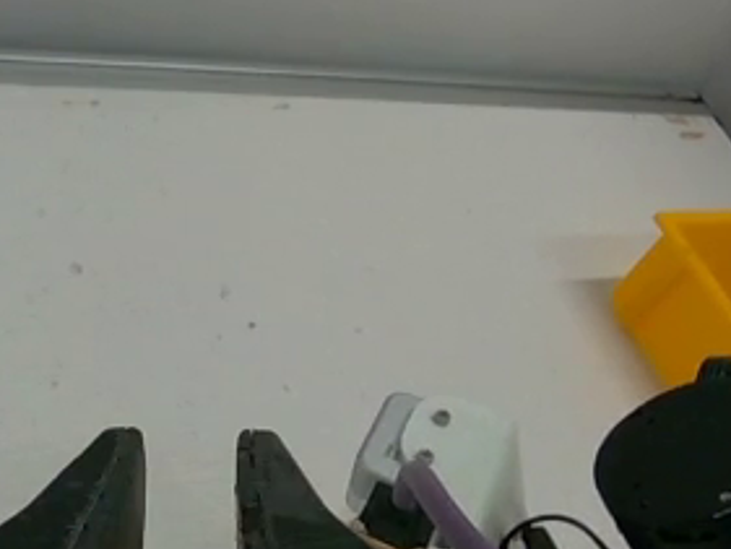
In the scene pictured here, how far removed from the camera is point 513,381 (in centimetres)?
63.4

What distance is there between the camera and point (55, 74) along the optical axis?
66.0cm

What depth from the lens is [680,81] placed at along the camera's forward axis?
972mm

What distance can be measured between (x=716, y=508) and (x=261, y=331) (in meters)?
0.355

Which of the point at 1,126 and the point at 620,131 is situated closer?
the point at 1,126

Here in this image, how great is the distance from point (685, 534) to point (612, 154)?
61.2 centimetres

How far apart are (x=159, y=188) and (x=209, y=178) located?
0.037 m

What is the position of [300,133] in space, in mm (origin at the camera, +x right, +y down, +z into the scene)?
(-46, -96, 706)

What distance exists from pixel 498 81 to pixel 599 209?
156 mm

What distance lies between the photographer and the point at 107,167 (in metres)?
0.615

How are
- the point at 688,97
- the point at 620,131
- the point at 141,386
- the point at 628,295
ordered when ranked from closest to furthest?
the point at 141,386, the point at 628,295, the point at 620,131, the point at 688,97

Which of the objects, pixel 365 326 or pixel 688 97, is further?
pixel 688 97

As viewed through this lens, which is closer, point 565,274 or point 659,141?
point 565,274

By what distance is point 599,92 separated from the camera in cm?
92.6

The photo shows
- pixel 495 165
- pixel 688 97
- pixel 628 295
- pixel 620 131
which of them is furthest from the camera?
pixel 688 97

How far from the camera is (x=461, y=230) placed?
27.86 inches

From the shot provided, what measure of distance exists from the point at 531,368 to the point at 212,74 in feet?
0.991

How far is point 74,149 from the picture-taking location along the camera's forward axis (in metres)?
0.614

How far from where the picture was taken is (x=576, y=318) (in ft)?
2.273

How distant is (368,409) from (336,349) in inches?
1.64

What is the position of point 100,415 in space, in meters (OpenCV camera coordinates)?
(-0.135, 0.071, 0.502)

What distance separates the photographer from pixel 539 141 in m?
0.811

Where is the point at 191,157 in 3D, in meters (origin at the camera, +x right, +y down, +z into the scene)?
(-0.113, -0.075, 0.650)
